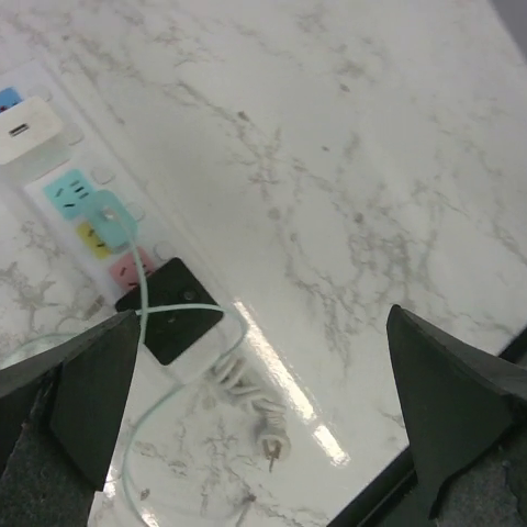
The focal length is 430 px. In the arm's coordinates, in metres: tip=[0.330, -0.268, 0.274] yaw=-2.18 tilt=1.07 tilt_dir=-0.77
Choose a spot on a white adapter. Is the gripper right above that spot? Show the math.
White adapter: at (30, 123)
Going straight down, the gripper lands at: (198, 330)
Offset right in the image ≈ -0.123 m
Offset up in the image ≈ 0.146 m
Image right, in the arm's axes = (cos(yaw), sin(yaw)) = (cos(-2.18), sin(-2.18)) = (-0.572, -0.820)
Image up, in the arm's axes = (-sin(yaw), cos(yaw)) = (0.820, -0.572)
Move = offset right × image right + offset up × image up = -0.123 × (-0.572, -0.820) + 0.146 × (0.820, -0.572) = (0.190, 0.017) m
Target = tip + move = (0.330, -0.268) + (0.190, 0.017) = (0.520, -0.251) m
Length of the move = √(0.190² + 0.017²) = 0.191 m
Lined up (within 0.02 m)? 0.191 ≥ 0.02, so no
